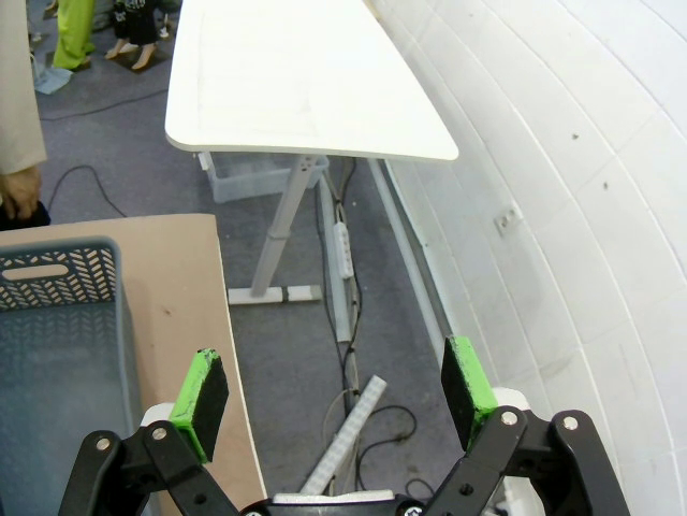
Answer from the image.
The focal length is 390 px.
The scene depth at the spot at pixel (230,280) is 1.47 metres.
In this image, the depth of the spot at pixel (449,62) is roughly 1.44 metres.
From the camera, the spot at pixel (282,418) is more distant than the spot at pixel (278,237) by 0.22 metres.
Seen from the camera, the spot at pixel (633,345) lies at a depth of 0.86 metres.
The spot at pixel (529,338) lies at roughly 1.22 metres from the camera.
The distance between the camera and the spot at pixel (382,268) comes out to 1.72 metres.
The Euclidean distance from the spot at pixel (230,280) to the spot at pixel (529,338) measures 1.12 metres.
